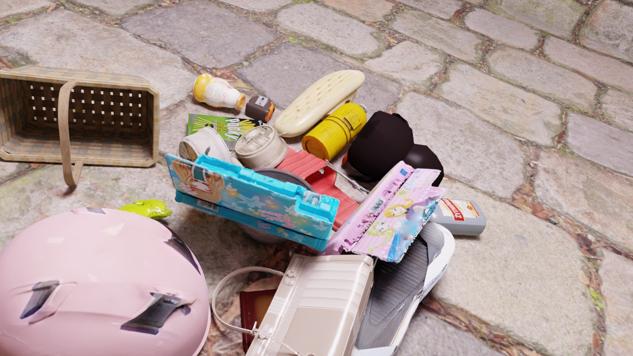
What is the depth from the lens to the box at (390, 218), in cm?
70.8
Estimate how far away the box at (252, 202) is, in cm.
62.9
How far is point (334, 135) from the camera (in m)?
0.892
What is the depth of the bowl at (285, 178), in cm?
72.8
